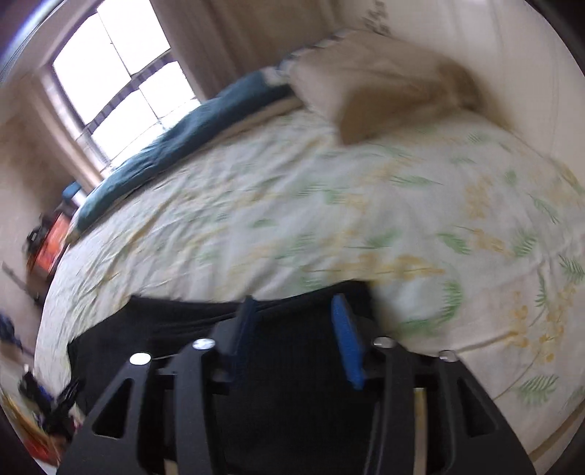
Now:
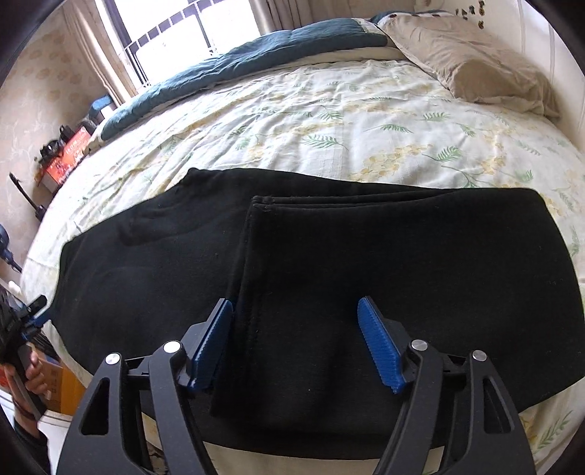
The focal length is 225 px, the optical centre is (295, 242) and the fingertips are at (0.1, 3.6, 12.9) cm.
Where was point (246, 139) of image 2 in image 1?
[163, 257]
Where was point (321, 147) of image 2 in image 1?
[202, 263]
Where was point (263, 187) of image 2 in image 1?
[164, 313]
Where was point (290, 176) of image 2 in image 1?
[176, 304]
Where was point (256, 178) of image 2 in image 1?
[160, 304]
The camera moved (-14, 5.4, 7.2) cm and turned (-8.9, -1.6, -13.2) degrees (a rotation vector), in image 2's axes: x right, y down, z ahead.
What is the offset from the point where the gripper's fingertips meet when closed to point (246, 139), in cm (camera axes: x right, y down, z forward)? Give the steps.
Same point in image 1: (163, 257)
Lens distortion: too large to triangulate
Depth by eye ≈ 25.5 cm
Right of the camera ≈ -6.0 cm
Down from the camera ≈ -12.9 cm
From the fingertips = (right, down, depth) − fingertips = (-6.0, -12.9, 25.5) − (0.1, 3.6, 12.9) = (-6.1, -16.5, 12.6) cm
Is that point where the fingertips would close? no
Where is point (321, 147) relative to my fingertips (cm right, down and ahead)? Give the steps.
Same point in image 1: (202, 263)
Lens distortion: too large to triangulate
Depth by eye ≈ 21.5 cm
Right of the camera ≈ 2.7 cm
Down from the camera ≈ -9.8 cm
From the fingertips = (right, down, depth) − fingertips = (2.7, -9.8, 21.5) − (0.1, 3.6, 12.9) = (2.6, -13.4, 8.6) cm
Is that point where the fingertips would close? no
